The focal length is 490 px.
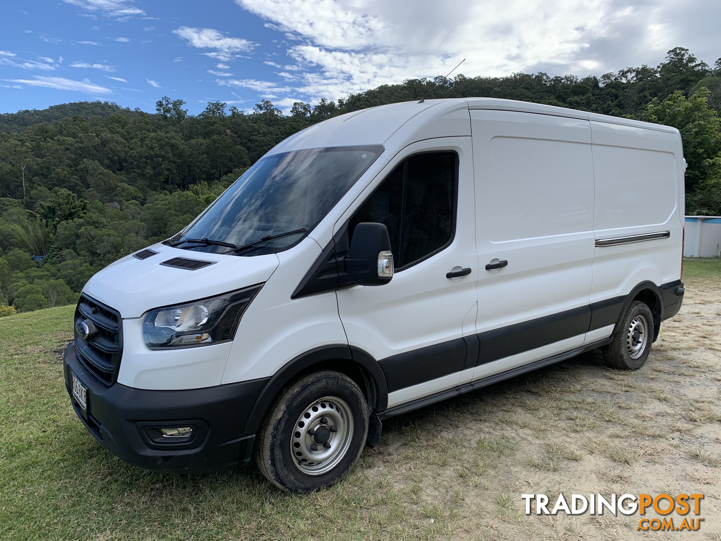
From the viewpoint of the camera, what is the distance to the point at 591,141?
430cm

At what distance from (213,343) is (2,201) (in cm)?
7895

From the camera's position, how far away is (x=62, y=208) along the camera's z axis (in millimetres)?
60875

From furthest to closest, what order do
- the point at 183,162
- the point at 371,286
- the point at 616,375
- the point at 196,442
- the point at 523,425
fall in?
the point at 183,162, the point at 616,375, the point at 523,425, the point at 371,286, the point at 196,442

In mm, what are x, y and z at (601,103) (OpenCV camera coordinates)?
(17437, -12067, 35156)

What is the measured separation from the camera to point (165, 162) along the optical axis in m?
63.8

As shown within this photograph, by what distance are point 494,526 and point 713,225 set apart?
17.4m

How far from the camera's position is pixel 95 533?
256 cm

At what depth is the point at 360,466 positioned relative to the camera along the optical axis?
3.21 metres

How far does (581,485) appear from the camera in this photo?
9.81ft

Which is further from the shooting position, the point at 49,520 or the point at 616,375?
the point at 616,375

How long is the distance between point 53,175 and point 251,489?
75.7 meters

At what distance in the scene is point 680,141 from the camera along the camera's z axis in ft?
17.2

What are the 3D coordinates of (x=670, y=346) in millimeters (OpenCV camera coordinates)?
(3752, 922, 5891)

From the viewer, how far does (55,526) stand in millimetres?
2625

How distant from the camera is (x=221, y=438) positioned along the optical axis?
8.25 ft

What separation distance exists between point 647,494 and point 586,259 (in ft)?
6.47

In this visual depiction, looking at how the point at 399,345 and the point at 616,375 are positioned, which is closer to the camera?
the point at 399,345

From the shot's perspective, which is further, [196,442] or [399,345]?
[399,345]

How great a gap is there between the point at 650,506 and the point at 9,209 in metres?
77.4

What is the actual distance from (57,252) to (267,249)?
64.3 metres

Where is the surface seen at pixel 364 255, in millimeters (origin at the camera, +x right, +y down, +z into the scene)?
(21, -83, 2633)

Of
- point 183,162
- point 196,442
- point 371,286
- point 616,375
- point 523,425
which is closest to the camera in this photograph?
point 196,442
